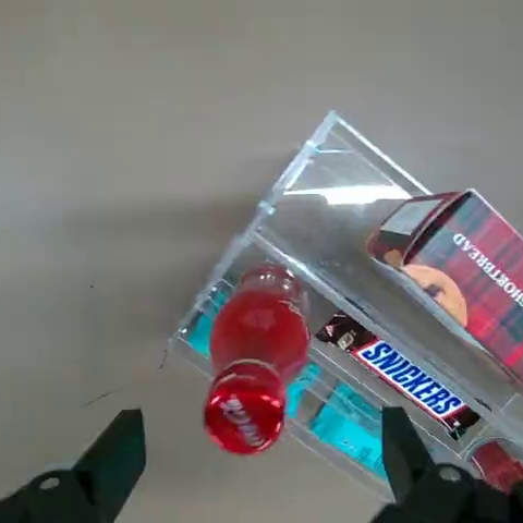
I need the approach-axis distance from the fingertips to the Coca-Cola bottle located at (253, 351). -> Approx. 2.7 cm.
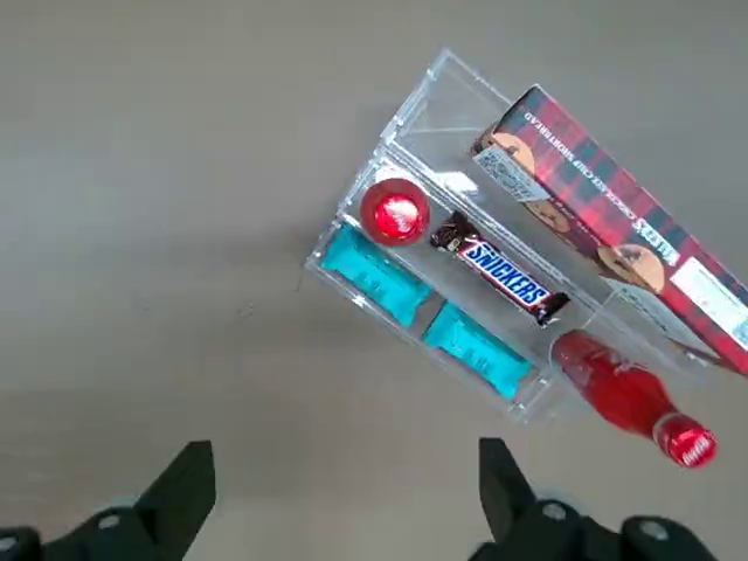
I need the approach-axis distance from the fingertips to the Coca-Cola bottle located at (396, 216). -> Approx. 11.3 cm.
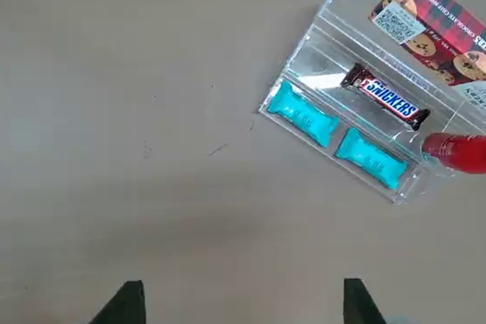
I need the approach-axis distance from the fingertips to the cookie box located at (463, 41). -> Approx. 24.1 cm.
